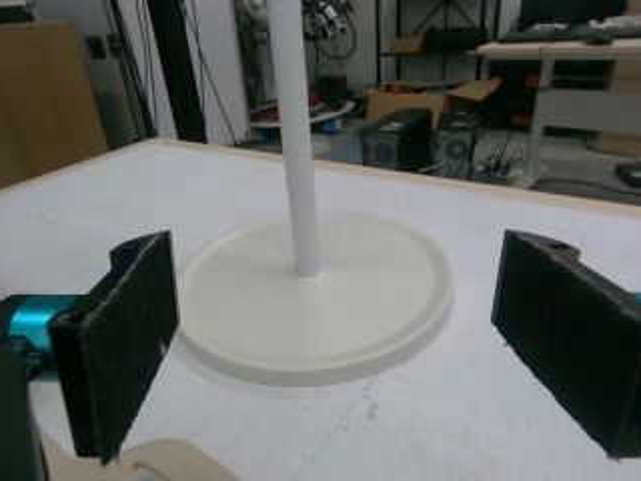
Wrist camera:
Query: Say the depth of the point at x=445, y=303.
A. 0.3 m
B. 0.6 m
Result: A.
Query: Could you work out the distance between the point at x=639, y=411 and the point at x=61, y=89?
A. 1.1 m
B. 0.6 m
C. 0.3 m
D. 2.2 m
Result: D.
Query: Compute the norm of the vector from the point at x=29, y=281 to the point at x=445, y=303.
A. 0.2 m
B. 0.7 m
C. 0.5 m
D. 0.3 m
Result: D.
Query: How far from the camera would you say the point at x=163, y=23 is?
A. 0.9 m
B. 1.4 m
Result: B.
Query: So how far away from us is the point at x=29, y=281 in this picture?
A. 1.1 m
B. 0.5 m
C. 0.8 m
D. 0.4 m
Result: D.
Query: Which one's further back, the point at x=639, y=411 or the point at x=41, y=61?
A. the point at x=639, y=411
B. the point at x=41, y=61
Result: B.
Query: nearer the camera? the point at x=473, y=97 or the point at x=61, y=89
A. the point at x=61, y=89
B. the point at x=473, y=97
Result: A.
